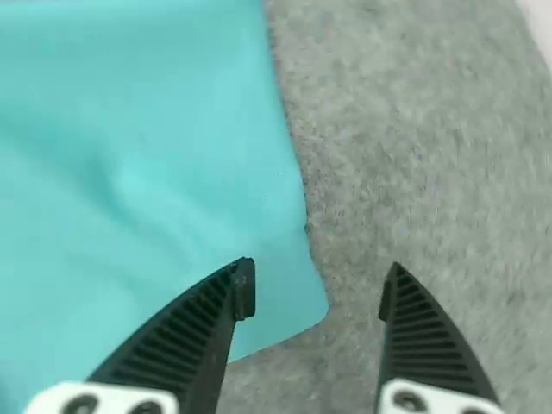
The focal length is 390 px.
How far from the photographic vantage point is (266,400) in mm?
194

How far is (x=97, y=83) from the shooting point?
0.528 ft

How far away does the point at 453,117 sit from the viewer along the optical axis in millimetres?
235

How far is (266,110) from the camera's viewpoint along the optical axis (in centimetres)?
19.0

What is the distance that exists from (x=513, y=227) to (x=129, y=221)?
0.769 ft

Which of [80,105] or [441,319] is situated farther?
[80,105]

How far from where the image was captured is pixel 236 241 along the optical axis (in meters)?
0.185

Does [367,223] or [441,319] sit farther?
[367,223]

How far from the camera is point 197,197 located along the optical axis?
0.177 m

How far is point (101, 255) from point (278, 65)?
12.0cm

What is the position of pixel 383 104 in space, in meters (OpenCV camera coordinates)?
(0.055, -0.057, 0.215)

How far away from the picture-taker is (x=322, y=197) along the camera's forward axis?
203 mm

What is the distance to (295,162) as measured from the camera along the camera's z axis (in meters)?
0.196

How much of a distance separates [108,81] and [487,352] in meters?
0.264

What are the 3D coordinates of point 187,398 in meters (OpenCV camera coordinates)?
(-0.019, 0.038, 0.077)

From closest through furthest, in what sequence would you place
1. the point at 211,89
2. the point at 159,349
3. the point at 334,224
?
the point at 159,349 < the point at 211,89 < the point at 334,224

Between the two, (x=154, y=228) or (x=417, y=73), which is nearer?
(x=154, y=228)

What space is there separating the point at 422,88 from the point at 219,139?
0.124 meters

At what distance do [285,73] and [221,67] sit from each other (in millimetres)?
33

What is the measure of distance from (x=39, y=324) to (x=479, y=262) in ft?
0.785

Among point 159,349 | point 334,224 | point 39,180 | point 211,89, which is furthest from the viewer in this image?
point 334,224

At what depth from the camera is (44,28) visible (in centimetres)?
15.3

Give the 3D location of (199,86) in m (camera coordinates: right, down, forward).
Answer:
(-0.039, -0.055, 0.177)
